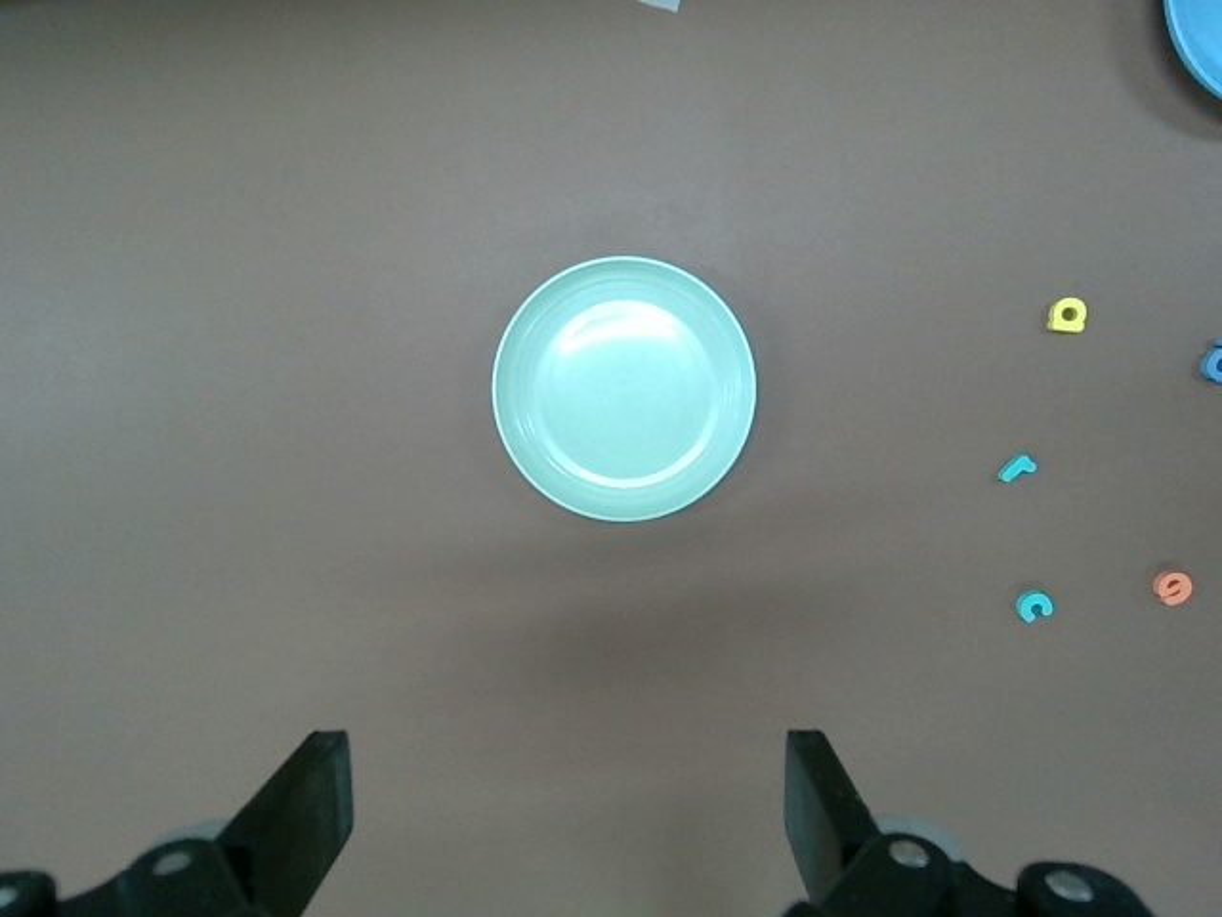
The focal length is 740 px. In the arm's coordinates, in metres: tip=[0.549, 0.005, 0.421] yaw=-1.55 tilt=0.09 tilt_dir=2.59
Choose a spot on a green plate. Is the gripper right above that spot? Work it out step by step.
Green plate: pixel (625, 371)
Going straight down, the gripper lands at: (630, 458)
Error right in the picture ≈ -0.003 m
Error up in the picture ≈ 0.067 m
Picture right, in the arm's axes = (cos(yaw), sin(yaw)) = (cos(-1.55), sin(-1.55)) = (0.021, -1.000)
Picture up, in the arm's axes = (-sin(yaw), cos(yaw)) = (1.000, 0.021)
Move = error right · picture right + error up · picture up = -0.003 · (0.021, -1.000) + 0.067 · (1.000, 0.021) = (0.067, 0.004) m
Target = tip + move = (0.549, 0.005) + (0.067, 0.004) = (0.616, 0.009) m
Distance to move = √(0.067² + 0.004²) = 0.067 m
Lined up (within 0.02 m)? 0.067 ≥ 0.02, so no
